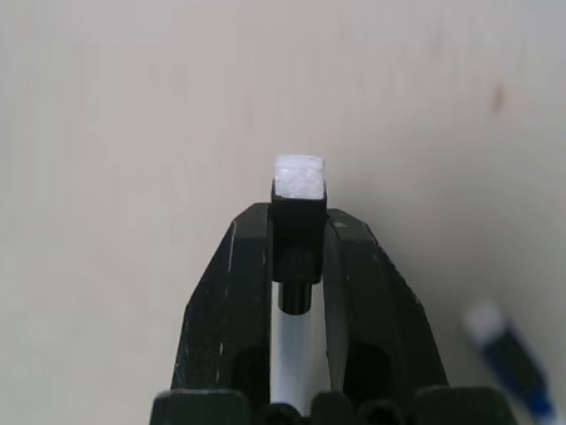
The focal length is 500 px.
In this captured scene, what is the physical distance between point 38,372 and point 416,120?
16.4cm

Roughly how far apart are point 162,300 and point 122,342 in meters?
0.021

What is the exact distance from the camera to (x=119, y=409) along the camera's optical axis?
0.571ft

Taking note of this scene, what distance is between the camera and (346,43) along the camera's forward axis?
0.183 metres

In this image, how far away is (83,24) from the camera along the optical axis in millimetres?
179

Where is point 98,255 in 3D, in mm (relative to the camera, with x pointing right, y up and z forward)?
(-67, -16, 176)

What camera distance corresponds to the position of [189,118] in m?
0.180

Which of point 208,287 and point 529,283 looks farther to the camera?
point 529,283

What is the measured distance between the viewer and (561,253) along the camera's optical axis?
0.183 metres

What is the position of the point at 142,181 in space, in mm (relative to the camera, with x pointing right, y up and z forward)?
(-52, 12, 178)

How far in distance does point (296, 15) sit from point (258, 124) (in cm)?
4.4

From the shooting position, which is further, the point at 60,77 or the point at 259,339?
the point at 60,77

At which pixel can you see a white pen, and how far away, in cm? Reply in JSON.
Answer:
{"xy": [297, 181], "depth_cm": 12.0}

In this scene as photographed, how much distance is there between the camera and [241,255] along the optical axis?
102mm

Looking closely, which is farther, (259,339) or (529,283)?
(529,283)

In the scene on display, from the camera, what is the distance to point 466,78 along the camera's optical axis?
0.606 feet

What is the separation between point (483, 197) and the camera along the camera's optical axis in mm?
183

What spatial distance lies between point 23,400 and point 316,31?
6.74 inches
